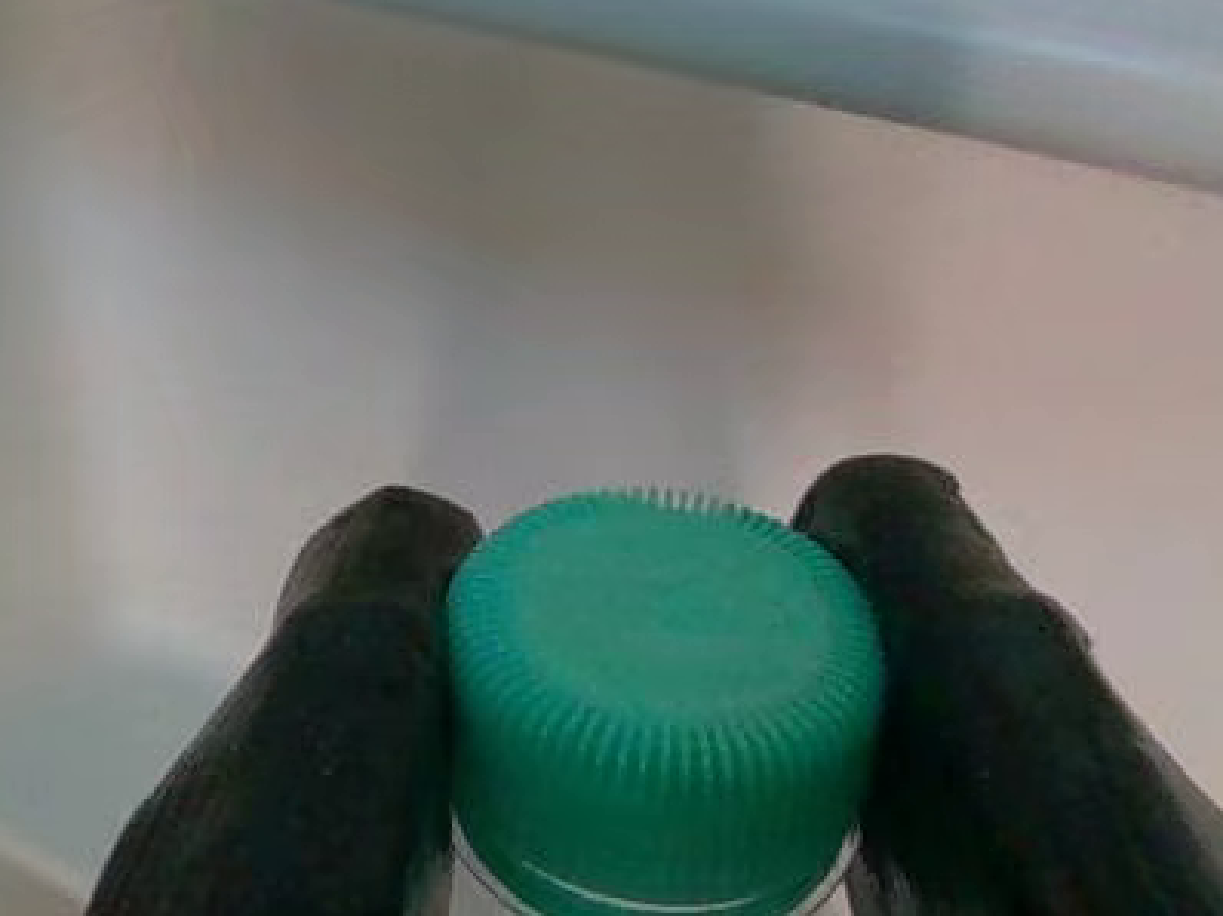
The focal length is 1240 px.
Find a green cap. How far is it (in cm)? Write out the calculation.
Location: (665, 659)
Edge pixels: (459, 720), (874, 720)
Span in pixels = 874 - 459 = 415 px
Real span ≈ 2.5 cm
Distance from the camera = focal length * real span / span in pixels = 1240 * 2.5 / 415 = 7.5 cm
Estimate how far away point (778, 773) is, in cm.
7.2
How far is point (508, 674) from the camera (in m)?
0.08
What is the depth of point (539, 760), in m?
0.07
